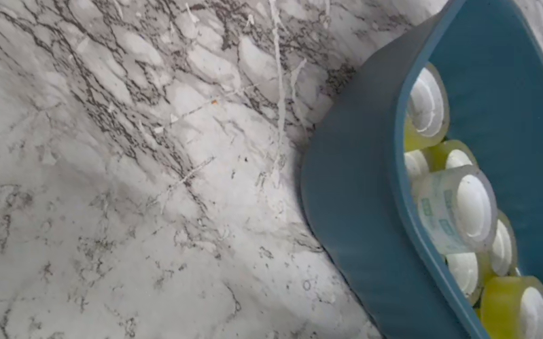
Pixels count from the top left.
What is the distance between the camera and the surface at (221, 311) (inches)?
8.1 in
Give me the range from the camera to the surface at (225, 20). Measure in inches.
9.5 in
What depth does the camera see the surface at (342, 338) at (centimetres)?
25.9 cm
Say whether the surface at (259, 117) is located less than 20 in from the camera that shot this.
yep
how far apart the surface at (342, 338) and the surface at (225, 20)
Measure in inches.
6.6 in
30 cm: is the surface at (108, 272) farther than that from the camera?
nope
